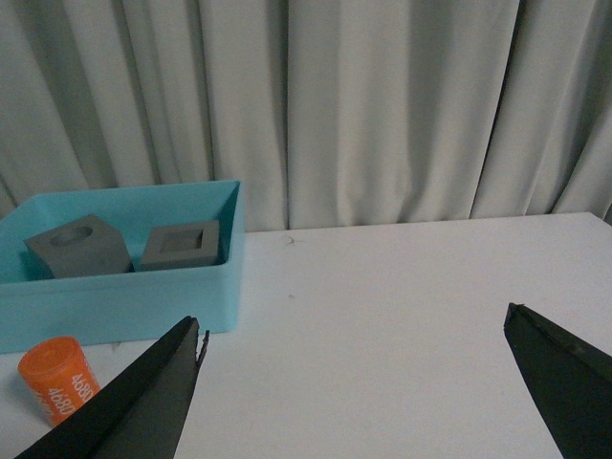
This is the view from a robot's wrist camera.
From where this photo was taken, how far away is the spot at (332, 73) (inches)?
That's 20.1 in.
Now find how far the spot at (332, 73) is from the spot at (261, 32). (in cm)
The distance is about 10.6 cm.
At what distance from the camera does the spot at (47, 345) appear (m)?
It's 0.335 m away.
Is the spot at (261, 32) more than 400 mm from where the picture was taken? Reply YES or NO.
YES.
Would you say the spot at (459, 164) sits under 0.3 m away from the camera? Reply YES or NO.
NO.
